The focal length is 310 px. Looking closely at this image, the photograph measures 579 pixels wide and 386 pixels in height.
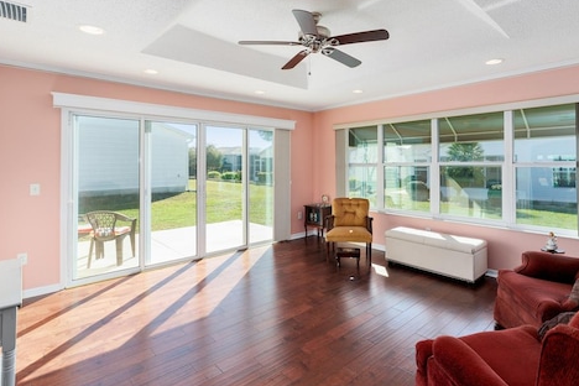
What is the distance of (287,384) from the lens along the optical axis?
84.8 inches

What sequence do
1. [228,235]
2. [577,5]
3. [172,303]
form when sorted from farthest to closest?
[228,235]
[172,303]
[577,5]

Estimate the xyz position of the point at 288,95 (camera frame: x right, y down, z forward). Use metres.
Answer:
(0.02, -1.57, 4.84)

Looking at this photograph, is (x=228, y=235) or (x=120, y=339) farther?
(x=228, y=235)

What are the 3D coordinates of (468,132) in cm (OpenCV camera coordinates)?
(246, -83, 391)

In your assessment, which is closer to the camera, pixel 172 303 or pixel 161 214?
pixel 172 303

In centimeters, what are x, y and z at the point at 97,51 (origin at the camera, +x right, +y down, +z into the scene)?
(-183, -138, 308)

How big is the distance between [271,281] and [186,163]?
2134 mm

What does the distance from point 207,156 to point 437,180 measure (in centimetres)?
347

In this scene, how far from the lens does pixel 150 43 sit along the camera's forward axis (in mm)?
2852

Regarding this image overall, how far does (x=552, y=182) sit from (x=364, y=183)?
2.77m

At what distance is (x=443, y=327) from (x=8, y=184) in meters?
4.54

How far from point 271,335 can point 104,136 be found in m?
3.18

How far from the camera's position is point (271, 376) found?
2.23 metres

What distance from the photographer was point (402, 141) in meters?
4.74

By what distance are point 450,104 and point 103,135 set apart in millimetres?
4579

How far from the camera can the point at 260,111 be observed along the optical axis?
5.32m

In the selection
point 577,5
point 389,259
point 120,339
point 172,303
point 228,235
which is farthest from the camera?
point 228,235

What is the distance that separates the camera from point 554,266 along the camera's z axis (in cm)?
237

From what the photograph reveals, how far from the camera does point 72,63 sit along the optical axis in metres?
3.50

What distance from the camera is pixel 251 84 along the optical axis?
4159 mm

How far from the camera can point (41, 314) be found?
3319 millimetres

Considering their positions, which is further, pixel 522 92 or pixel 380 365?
pixel 522 92
